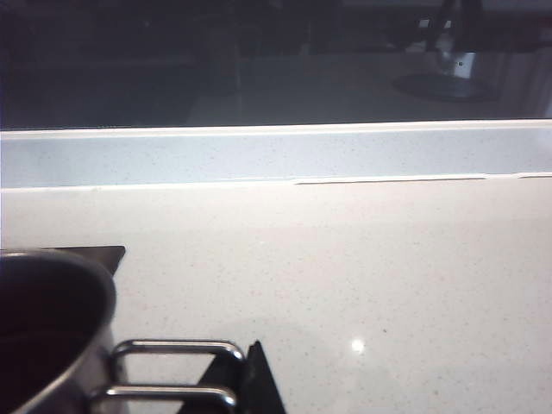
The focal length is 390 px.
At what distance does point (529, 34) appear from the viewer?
356 mm

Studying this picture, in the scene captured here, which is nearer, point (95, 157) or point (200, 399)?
point (200, 399)

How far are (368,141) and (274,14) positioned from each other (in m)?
0.140

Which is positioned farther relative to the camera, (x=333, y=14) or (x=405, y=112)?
(x=405, y=112)

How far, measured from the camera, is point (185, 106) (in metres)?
0.374

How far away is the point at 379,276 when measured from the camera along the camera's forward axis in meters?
0.266

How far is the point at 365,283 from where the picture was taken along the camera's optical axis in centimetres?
26.0

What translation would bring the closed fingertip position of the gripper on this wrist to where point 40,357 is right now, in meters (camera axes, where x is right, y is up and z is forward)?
(-0.067, -0.011, 0.029)

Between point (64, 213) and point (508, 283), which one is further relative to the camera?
point (64, 213)

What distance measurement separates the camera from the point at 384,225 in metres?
0.322

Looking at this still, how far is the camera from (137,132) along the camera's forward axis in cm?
36.7

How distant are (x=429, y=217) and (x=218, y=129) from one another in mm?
205

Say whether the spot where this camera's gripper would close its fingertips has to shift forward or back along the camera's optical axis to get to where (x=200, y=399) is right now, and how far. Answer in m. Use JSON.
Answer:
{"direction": "back", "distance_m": 0.019}

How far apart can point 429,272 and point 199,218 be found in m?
0.186

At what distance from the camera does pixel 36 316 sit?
0.408 ft

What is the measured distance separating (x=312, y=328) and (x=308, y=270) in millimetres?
53

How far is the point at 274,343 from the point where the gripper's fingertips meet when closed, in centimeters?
12.7

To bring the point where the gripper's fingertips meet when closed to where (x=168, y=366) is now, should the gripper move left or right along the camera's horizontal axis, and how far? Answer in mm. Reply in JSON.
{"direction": "left", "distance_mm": 49}

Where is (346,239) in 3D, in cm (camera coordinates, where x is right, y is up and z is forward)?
(5.1, -2.6, 30.5)

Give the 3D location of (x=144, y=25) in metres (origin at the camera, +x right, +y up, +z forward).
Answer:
(-0.117, 0.155, 0.338)

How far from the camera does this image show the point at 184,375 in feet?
0.652

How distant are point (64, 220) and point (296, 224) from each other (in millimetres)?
195

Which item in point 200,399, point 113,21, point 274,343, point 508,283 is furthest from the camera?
point 113,21

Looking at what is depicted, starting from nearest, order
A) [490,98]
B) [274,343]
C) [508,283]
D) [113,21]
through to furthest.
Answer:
[274,343] → [508,283] → [113,21] → [490,98]

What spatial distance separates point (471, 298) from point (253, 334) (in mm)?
138

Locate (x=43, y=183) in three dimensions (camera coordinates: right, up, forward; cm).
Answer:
(-22.8, 2.2, 37.9)

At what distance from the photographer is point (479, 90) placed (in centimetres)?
38.1
